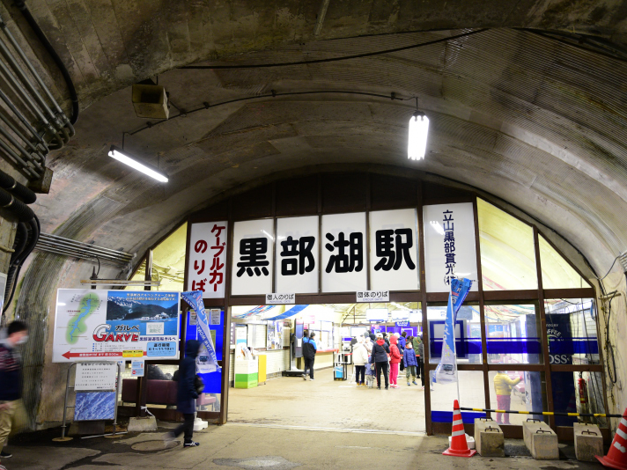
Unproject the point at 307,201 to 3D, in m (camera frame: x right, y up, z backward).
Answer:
(-0.11, 0.66, -9.47)

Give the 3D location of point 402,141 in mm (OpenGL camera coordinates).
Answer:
(1433, 1502, -7721)

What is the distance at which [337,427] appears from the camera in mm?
8421

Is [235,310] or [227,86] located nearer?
[227,86]

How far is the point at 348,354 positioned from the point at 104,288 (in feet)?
34.1

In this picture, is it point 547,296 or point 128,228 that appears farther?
point 128,228

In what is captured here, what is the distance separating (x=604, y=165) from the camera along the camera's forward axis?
5.08 meters

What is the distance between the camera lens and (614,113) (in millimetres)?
4279

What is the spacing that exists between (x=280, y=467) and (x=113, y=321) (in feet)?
13.3

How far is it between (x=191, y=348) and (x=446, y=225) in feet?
15.6

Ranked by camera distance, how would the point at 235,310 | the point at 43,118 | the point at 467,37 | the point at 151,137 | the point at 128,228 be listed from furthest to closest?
the point at 235,310 → the point at 128,228 → the point at 151,137 → the point at 467,37 → the point at 43,118

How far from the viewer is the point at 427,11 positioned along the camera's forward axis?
3.77m

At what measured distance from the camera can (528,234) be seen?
8214 mm

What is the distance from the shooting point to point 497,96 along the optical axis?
5132mm

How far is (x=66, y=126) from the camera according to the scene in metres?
4.11

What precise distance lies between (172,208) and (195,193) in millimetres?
566

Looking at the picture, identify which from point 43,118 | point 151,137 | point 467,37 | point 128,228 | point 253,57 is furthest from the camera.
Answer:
point 128,228

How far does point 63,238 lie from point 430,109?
6.35m

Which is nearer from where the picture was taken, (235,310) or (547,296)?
(547,296)

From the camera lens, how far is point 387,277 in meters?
8.69

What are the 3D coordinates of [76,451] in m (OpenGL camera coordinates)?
(-3.42, -3.12, -7.08)

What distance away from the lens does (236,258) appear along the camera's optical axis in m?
9.62

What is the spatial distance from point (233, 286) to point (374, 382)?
7.60 meters
